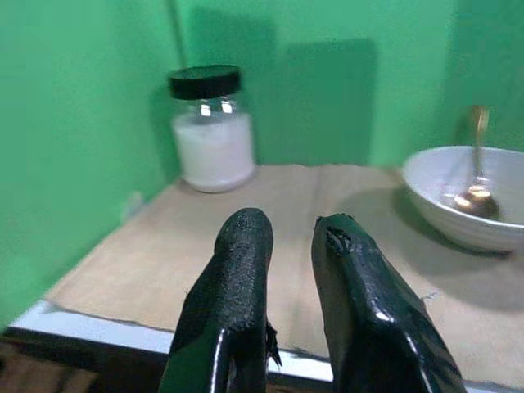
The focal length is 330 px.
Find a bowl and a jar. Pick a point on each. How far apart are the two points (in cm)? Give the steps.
Bowl: pixel (467, 192), depth ≈ 37.3 cm
Jar: pixel (210, 131), depth ≈ 43.1 cm
Difference across the image ≈ 30.8 cm
Depth difference = 43.1 − 37.3 = 5.8 cm
Total distance = √(difference across the image² + depth difference²) = √(30.8² + 5.8²) = 31.3 cm
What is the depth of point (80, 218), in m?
0.352
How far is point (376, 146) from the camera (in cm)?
48.6
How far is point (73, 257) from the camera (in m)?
0.347
